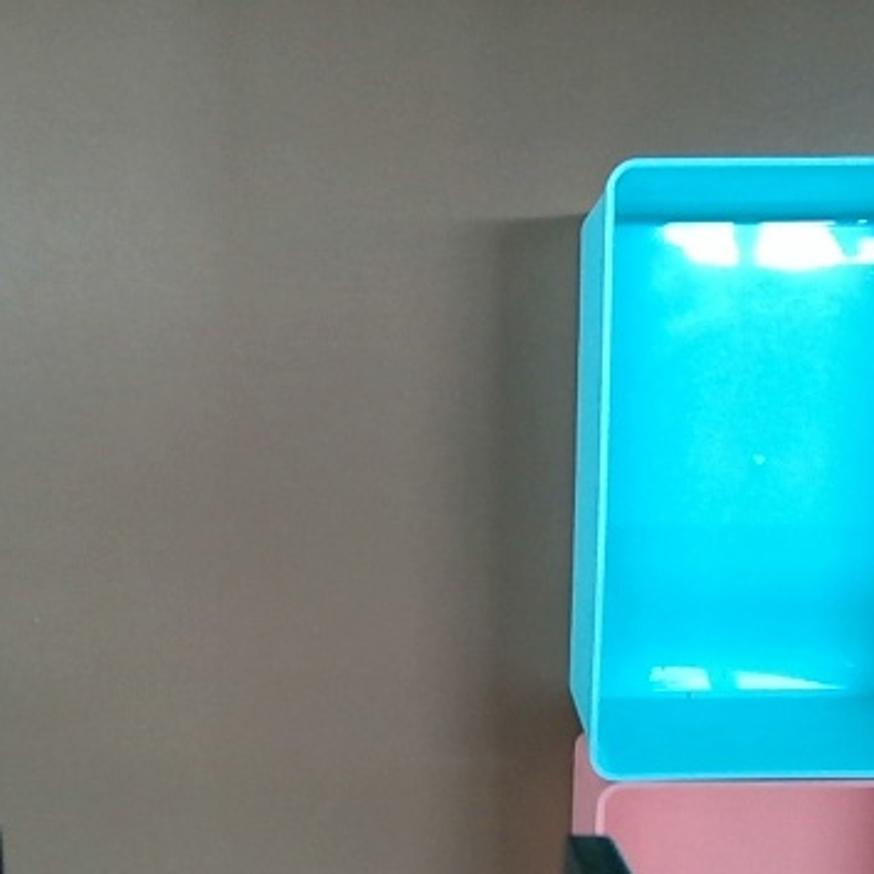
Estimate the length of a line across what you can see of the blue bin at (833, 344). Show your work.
Physical span ≈ 32.4 cm
Edges: (825, 775), (841, 158)
Span in the image = √((841 − 825)² + (775 − 158)²) = 617 px
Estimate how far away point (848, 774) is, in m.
0.508
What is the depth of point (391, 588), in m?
0.597
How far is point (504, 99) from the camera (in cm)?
55.5
